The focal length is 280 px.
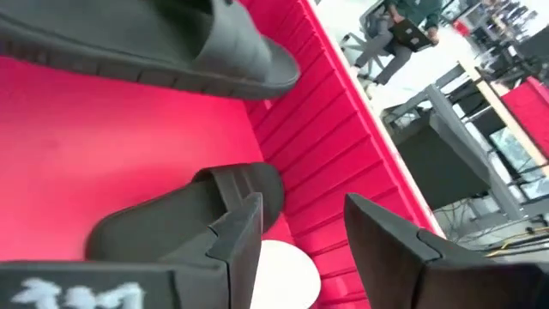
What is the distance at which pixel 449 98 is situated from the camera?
8.906 ft

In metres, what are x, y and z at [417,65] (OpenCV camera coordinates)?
(1.737, -1.112, 3.393)

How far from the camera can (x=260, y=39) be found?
258 millimetres

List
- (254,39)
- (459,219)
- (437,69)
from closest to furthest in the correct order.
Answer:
1. (254,39)
2. (459,219)
3. (437,69)

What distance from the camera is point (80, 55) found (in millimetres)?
167

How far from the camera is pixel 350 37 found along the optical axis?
2.966 metres

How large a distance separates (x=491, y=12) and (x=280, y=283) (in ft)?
20.415

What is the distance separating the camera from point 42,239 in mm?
260

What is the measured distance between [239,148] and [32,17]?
12.02 inches

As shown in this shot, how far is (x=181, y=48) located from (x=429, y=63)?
3966 millimetres

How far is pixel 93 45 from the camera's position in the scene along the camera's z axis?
6.71 inches

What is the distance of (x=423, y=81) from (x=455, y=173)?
2.043 meters

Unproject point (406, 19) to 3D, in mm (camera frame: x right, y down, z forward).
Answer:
(1108, -1164, 2346)

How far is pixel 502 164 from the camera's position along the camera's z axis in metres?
3.507

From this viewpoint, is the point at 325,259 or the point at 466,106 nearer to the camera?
the point at 325,259

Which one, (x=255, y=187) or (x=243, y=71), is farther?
(x=255, y=187)

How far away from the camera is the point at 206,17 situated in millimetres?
253

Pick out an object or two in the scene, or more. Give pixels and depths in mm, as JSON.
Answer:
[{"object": "pink slide", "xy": [283, 275], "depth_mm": 343}]
